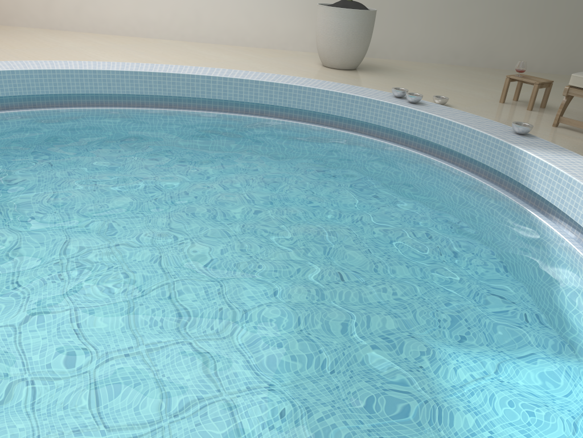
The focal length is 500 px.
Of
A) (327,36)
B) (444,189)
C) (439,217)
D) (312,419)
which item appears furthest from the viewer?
(327,36)

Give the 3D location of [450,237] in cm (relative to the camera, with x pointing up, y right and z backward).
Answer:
(-10, 87, -277)

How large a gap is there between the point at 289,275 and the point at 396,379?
0.72 metres

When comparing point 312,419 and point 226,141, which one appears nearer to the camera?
point 312,419

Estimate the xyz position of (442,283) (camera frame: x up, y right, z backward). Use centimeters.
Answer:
(-30, 70, -234)

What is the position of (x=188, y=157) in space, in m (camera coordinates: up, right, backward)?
(0.43, -0.72, -3.51)

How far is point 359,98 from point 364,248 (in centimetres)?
202

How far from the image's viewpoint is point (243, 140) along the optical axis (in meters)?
3.96

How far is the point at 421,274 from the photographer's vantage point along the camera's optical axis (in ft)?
7.87

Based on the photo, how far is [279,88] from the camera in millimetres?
4423

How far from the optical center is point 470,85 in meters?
5.49

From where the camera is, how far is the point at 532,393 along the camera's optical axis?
1755 millimetres

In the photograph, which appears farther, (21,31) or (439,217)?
(21,31)

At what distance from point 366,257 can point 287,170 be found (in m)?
1.17

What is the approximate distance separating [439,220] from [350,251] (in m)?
0.72

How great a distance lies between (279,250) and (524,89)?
4.33m

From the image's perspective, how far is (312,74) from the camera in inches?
207

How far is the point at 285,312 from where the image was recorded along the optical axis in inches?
80.4

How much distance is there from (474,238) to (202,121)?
2.53 metres

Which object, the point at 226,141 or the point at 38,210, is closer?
the point at 38,210

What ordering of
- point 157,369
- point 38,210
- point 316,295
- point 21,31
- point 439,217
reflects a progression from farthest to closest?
point 21,31 → point 439,217 → point 38,210 → point 316,295 → point 157,369

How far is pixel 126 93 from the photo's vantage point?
4.40 m

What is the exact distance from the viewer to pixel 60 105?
14.3 feet
